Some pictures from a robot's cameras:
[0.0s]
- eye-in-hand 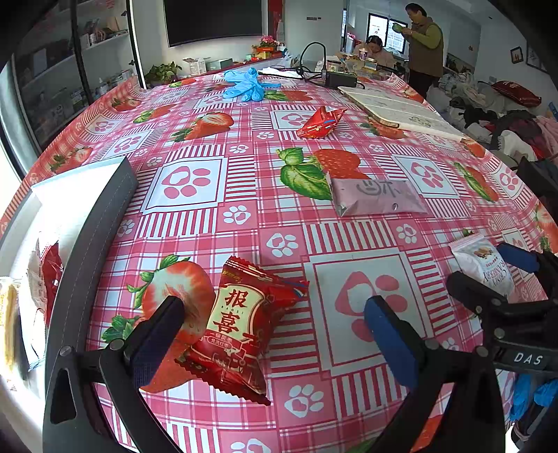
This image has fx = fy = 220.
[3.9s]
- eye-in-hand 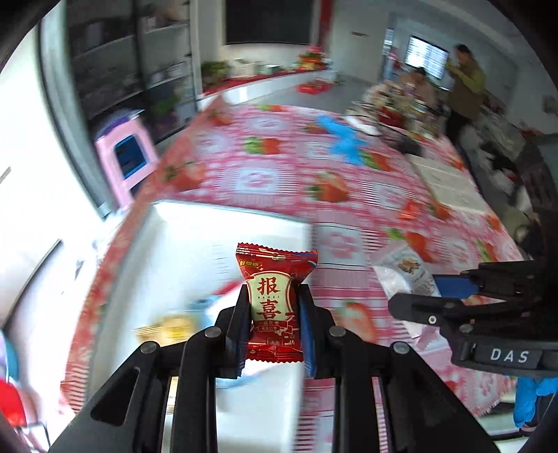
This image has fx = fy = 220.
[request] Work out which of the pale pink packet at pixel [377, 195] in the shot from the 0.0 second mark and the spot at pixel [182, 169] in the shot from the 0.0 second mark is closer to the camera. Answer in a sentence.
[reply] The pale pink packet at pixel [377, 195] in the shot from the 0.0 second mark is closest.
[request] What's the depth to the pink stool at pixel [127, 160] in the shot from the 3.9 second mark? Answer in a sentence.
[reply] It's 34.0 inches away.
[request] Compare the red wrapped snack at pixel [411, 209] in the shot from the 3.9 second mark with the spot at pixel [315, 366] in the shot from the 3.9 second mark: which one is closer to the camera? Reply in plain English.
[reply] Should be the spot at pixel [315, 366] in the shot from the 3.9 second mark.
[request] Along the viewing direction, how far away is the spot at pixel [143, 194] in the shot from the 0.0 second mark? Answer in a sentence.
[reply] I'd estimate 6.8 inches.
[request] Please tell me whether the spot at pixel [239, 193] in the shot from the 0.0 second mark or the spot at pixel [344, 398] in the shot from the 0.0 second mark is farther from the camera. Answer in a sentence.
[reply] The spot at pixel [239, 193] in the shot from the 0.0 second mark is farther.
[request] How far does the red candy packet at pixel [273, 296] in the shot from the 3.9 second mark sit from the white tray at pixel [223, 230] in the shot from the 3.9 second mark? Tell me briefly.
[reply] roughly 6.5 inches
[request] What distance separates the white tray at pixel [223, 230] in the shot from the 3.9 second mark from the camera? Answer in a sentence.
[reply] That's 10.2 inches.
